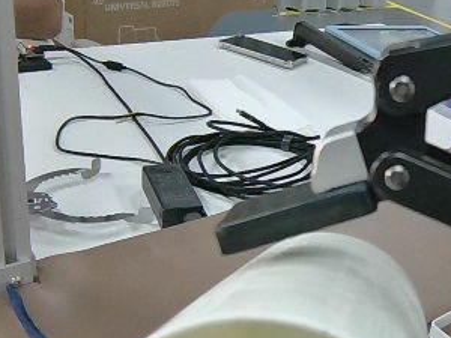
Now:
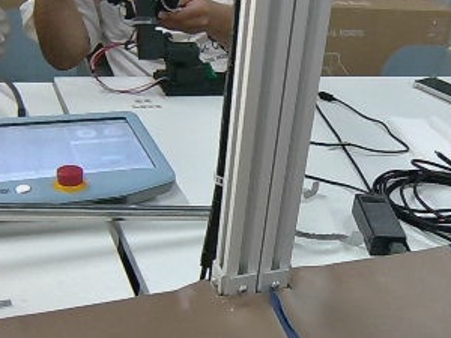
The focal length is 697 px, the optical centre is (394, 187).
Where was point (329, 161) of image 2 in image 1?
[117, 135]
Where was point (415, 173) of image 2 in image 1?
[216, 136]
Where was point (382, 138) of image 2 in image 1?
[181, 104]
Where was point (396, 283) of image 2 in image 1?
[176, 257]
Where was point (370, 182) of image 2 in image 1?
[164, 152]
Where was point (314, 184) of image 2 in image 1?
[95, 161]
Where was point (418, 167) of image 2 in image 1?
[218, 129]
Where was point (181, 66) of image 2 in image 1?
out of view
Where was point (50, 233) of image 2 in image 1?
out of view
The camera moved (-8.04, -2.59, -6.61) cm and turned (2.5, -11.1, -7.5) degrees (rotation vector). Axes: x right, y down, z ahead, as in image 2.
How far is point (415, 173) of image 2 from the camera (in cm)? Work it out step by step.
In image 1: (216, 136)
Lens distortion: small
With the camera's turn undone = (216, 136) rotated by (-2.5, 11.1, 7.5) degrees = (361, 154)
Parallax in x = 361 - 415 = -54 px
Pixels from centre = 361 - 394 = -33 px
Depth = (focal length * move right - pixels from centre * move ahead) / parallax = (697 * (-8.04) - (-33) * (-6.61)) / (-54) = (-5603.88 - 218.13) / (-54) = -5822.01 / (-54) = 107.8 cm
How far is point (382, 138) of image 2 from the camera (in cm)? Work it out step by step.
In image 1: (181, 104)
Lens distortion: small
With the camera's turn undone = (181, 104) rotated by (-2.5, 11.1, 7.5) degrees = (332, 120)
Parallax in x = 332 - 382 = -50 px
Pixels from centre = 332 - 394 = -62 px
Depth = (focal length * move right - pixels from centre * move ahead) / parallax = (697 * (-8.04) - (-62) * (-6.61)) / (-50) = (-5603.88 - 409.82) / (-50) = -6013.7 / (-50) = 120.3 cm
